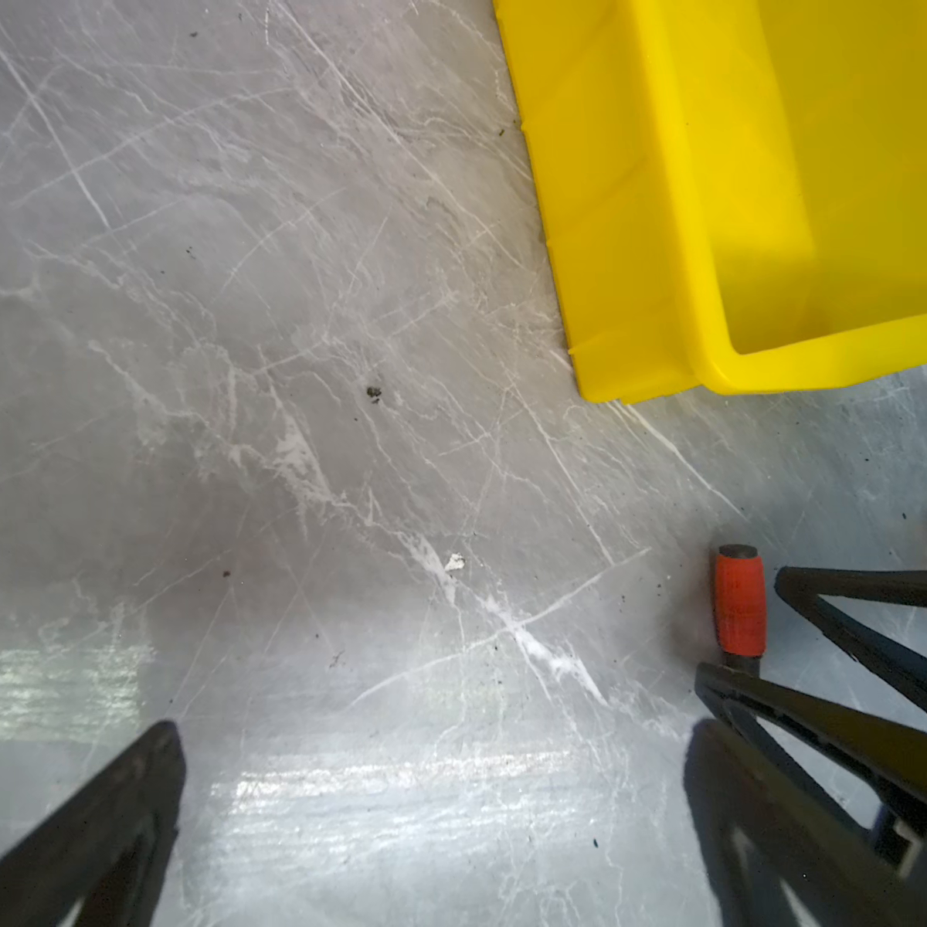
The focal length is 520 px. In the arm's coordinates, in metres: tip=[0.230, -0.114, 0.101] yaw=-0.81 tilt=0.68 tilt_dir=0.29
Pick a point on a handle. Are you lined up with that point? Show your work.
Handle: pixel (740, 601)
Spot straight below the gripper: (347, 647)
Error right in the picture ≈ 0.165 m
Error up in the picture ≈ 0.008 m
Picture right, in the arm's axes = (cos(yaw), sin(yaw)) = (cos(-0.81), sin(-0.81)) = (0.689, -0.724)
Picture up, in the arm's axes = (-sin(yaw), cos(yaw)) = (0.724, 0.689)
Move = error right × picture right + error up × picture up = 0.165 × (0.689, -0.724) + 0.008 × (0.724, 0.689) = (0.119, -0.114) m
Goal = tip + move = (0.230, -0.114) + (0.119, -0.114) = (0.349, -0.228) m
Length of the move = √(0.119² + (-0.114)²) = 0.165 m
Lined up (within 0.02 m)? 0.165 ≥ 0.02, so no
